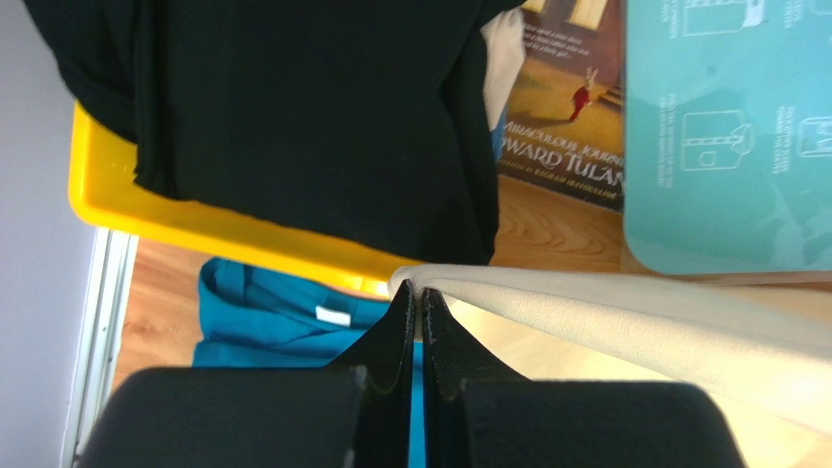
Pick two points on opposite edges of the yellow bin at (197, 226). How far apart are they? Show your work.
True size ≈ 19.8 cm
Opposite edges: (71, 158), (354, 289)
Size in pixels = sqrt((354 - 71)^2 + (289 - 158)^2) = 312 px
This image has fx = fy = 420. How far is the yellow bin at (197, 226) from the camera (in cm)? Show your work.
Distance = focal length * true size / size in pixels = 420 * 19.8 / 312 = 26.7 cm
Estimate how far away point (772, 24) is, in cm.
25.1
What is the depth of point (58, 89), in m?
0.312
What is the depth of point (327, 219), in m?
0.235
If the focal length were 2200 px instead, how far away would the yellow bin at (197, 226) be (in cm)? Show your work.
Distance = focal length * true size / size in pixels = 2200 * 19.8 / 312 = 139.6 cm
